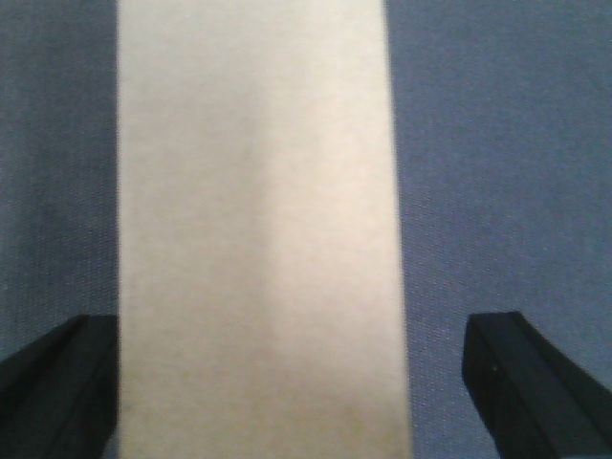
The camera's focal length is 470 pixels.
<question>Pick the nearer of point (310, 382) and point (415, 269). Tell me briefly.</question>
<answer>Point (310, 382).</answer>
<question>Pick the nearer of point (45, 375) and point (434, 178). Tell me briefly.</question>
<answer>Point (45, 375).</answer>
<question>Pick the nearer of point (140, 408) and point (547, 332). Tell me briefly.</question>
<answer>Point (140, 408).</answer>
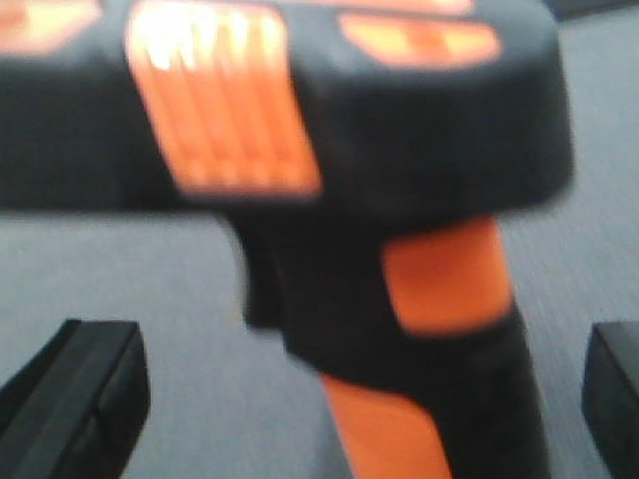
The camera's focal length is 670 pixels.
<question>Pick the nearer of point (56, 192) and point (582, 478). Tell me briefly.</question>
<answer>Point (56, 192).</answer>
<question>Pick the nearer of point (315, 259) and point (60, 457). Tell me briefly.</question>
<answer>Point (60, 457).</answer>
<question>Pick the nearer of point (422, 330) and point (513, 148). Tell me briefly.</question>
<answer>Point (513, 148).</answer>
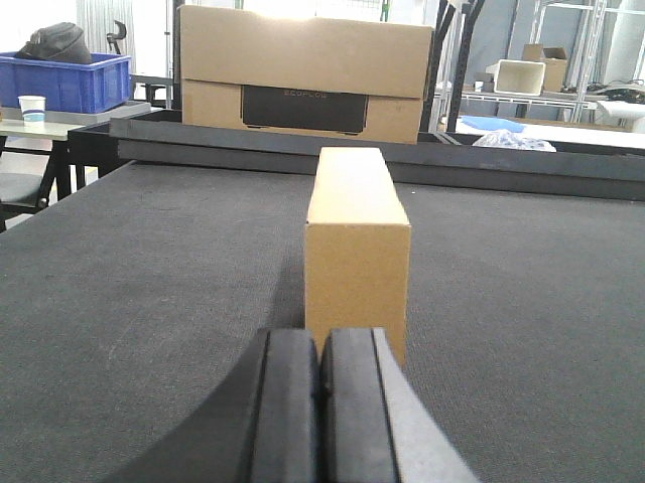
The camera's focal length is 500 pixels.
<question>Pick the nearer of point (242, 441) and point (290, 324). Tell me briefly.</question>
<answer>Point (242, 441).</answer>
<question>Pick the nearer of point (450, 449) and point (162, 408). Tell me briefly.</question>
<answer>Point (450, 449).</answer>
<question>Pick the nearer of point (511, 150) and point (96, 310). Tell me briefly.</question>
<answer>Point (96, 310).</answer>
